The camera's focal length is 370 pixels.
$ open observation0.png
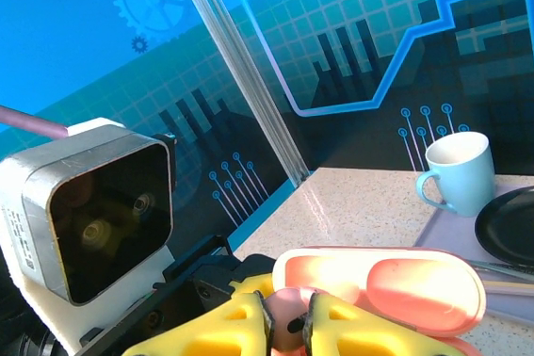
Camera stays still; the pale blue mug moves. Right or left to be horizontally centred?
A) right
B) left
B

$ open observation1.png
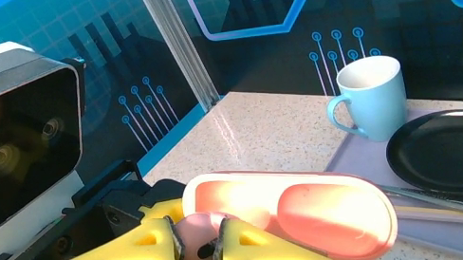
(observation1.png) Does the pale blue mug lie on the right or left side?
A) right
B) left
A

